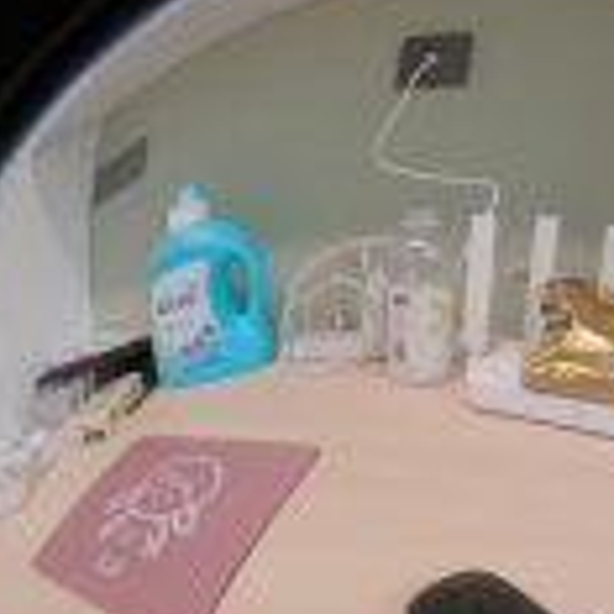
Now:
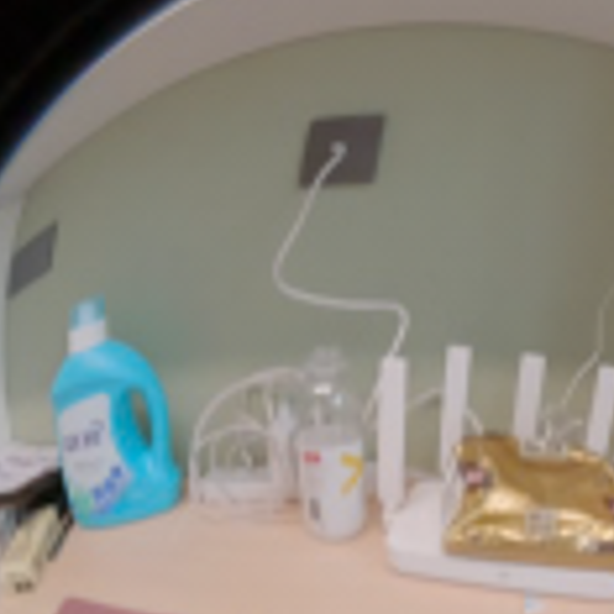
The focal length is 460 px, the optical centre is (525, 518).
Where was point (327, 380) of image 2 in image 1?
[421, 236]
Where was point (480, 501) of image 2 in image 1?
[558, 339]
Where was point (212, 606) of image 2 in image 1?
[286, 430]
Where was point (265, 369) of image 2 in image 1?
[361, 241]
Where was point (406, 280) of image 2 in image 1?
[499, 164]
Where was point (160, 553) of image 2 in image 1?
[242, 397]
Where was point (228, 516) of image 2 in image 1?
[315, 369]
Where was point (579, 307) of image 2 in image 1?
out of view
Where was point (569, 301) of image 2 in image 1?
out of view
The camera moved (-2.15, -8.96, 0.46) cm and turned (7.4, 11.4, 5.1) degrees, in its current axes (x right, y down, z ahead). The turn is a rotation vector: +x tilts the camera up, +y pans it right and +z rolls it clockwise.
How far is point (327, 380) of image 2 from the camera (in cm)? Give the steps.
Match in image 1: (421, 236)
Lens distortion: too large to triangulate
Depth ~ 36.6 cm
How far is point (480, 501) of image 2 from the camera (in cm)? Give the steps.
Match in image 1: (558, 339)
Lens distortion: too large to triangulate
Depth ~ 38.4 cm
